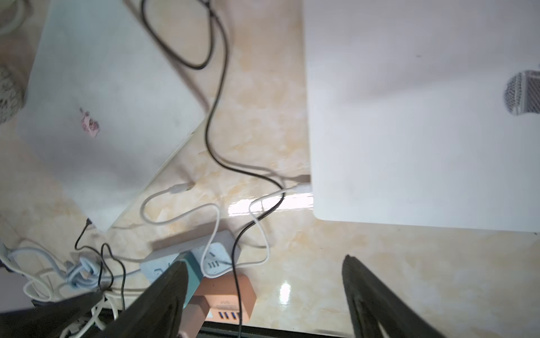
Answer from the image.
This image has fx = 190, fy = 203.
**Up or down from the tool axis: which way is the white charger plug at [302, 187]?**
Down

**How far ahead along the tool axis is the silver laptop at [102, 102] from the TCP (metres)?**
0.185 metres

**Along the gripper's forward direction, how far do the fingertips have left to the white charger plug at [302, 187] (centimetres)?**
12.2 centimetres

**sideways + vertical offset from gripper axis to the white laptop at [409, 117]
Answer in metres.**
Right 0.124 metres, up 0.049 metres

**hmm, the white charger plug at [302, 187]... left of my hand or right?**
Right

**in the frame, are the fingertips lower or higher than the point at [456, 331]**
Higher

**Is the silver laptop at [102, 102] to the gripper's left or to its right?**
Left

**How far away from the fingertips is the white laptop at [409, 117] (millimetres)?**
167 millimetres

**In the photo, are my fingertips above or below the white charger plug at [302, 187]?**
Below

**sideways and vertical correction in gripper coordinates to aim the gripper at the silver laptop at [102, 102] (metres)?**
Left 0.210 metres, up 0.046 metres

